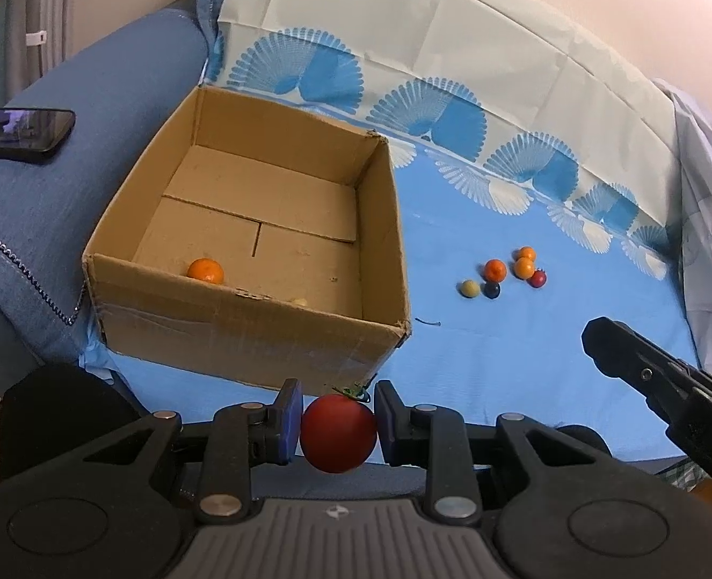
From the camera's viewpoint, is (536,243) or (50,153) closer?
(50,153)

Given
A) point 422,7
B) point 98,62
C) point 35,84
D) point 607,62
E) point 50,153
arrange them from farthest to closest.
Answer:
1. point 607,62
2. point 422,7
3. point 98,62
4. point 35,84
5. point 50,153

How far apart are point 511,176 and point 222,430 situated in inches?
36.98

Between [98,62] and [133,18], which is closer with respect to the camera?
[98,62]

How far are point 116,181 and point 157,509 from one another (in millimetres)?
413

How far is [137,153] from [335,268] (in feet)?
0.934

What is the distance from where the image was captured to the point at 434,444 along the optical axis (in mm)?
84

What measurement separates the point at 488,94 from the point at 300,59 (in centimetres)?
39.9

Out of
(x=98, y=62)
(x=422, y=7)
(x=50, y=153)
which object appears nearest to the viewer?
(x=50, y=153)

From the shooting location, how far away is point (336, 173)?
0.584 meters

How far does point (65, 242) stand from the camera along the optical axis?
28.4 cm

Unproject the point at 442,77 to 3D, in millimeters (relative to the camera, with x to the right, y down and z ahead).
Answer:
(180, -432, 722)

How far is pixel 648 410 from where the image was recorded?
1.859ft

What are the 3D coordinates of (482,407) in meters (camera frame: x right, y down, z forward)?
(0.160, 0.147, 0.467)

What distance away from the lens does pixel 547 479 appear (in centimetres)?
6.4

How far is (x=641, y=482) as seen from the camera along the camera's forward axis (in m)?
0.057

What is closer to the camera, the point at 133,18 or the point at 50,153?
the point at 50,153

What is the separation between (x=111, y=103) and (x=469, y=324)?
54.8 cm

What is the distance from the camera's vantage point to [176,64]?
1.663 feet

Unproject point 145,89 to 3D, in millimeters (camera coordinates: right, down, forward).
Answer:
(-273, -263, 424)

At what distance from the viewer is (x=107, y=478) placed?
0.059 m

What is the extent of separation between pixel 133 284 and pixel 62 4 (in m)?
0.948

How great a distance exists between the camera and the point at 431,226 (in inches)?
26.07
